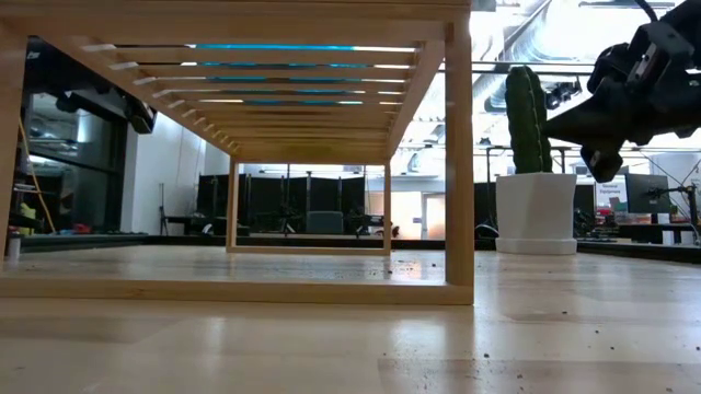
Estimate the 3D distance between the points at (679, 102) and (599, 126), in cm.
7.4
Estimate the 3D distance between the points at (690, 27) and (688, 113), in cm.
9.5
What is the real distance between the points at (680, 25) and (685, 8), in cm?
1.7
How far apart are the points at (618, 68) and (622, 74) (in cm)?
0.9
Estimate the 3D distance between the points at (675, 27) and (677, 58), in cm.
13.7
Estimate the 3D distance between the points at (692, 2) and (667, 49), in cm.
12.8
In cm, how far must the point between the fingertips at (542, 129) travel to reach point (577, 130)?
3.4
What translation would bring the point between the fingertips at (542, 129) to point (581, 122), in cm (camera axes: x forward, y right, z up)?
-2.2, 2.9, 0.4
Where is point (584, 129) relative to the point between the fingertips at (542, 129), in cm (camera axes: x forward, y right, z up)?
-2.2, 3.3, -0.4
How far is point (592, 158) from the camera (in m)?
0.459
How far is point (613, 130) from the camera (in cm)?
37.1
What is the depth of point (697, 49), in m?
0.371
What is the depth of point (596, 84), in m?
0.438
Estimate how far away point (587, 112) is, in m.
0.386
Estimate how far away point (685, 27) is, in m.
0.378
